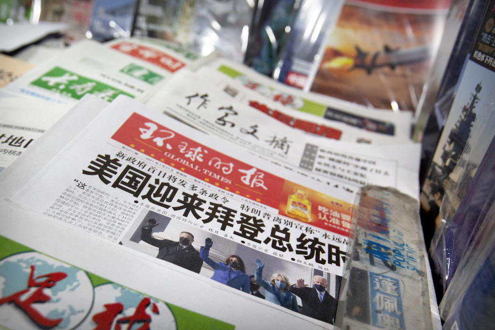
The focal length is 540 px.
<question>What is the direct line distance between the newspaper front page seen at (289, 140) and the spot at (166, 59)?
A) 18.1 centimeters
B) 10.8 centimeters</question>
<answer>A)</answer>
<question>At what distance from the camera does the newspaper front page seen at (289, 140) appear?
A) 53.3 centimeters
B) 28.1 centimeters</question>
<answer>A)</answer>
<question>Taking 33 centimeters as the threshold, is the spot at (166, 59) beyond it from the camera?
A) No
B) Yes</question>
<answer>B)</answer>
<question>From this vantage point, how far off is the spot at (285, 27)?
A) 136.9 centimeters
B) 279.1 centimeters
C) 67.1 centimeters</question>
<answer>C)</answer>
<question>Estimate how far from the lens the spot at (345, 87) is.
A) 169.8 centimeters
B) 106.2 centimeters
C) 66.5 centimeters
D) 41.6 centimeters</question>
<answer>C)</answer>
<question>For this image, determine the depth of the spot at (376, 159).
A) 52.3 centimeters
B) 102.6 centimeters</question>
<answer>A)</answer>
